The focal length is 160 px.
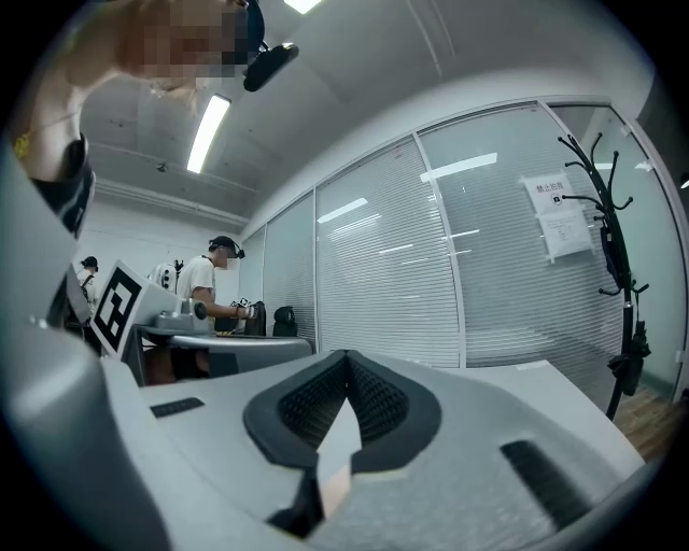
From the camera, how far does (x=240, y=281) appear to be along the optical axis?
2592 mm

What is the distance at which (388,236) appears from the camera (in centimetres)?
103.6

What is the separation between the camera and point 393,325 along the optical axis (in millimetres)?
939

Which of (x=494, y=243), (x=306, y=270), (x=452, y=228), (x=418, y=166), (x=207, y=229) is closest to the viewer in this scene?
(x=494, y=243)

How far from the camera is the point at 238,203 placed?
9.661 ft

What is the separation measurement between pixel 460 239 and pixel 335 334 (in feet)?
3.49

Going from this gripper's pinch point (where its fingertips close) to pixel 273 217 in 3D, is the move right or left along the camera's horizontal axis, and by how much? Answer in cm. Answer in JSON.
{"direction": "left", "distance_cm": 98.6}

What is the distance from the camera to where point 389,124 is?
1.10 meters

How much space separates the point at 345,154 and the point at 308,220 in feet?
2.45

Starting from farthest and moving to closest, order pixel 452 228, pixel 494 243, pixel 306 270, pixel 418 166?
pixel 306 270 > pixel 418 166 > pixel 452 228 > pixel 494 243

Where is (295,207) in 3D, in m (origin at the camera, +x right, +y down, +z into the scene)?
(-0.591, -0.721, 1.774)

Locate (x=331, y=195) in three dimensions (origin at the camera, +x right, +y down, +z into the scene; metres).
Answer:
(-0.139, -0.688, 1.428)

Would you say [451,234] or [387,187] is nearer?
[451,234]

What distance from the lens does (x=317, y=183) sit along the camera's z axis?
1552 mm

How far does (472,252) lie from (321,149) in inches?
73.10

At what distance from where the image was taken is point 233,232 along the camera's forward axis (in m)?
2.83

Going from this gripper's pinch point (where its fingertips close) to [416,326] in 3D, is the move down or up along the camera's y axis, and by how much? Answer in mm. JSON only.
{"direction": "down", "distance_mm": 282}

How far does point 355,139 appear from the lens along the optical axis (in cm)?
131.0

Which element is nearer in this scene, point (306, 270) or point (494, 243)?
point (494, 243)

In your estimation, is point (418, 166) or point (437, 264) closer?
point (437, 264)

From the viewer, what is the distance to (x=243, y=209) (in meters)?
3.02

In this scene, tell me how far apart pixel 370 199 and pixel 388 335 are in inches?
38.01

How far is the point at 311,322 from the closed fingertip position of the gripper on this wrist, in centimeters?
134.2

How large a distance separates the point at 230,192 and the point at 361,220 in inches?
123.10

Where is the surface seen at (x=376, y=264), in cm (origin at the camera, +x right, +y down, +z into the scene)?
(20.4, -3.0, 106.7)

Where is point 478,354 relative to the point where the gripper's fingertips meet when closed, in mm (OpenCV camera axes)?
(684, 387, 520)

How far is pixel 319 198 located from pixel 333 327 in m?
1.22
